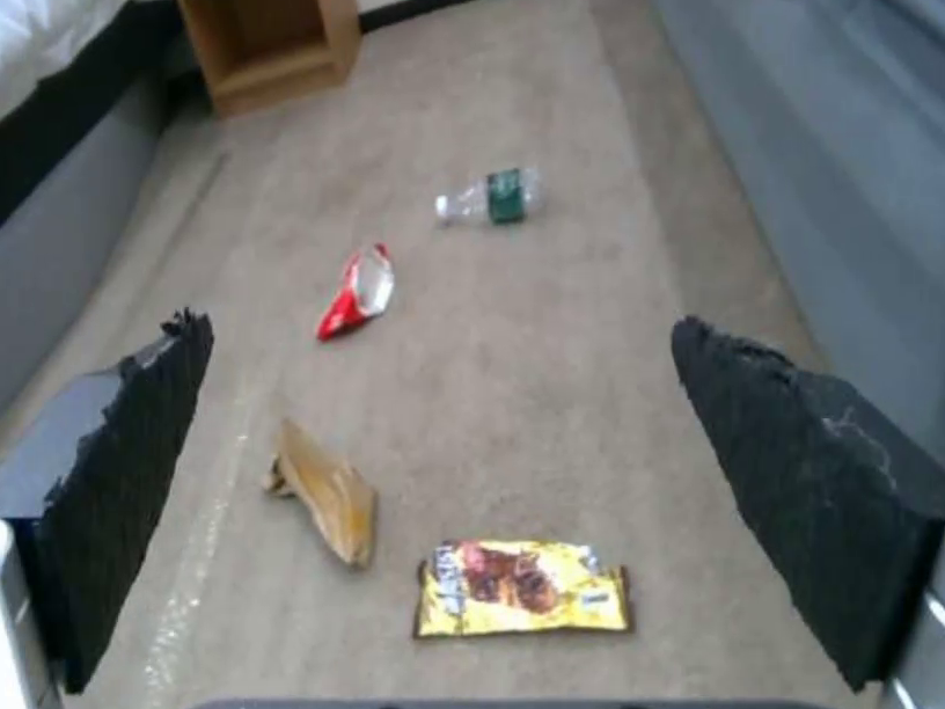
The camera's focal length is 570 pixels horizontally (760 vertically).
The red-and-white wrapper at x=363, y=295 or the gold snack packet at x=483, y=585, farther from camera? The red-and-white wrapper.
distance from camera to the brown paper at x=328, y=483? About 64.1 centimetres.
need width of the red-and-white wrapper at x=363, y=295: About 7.3 centimetres.
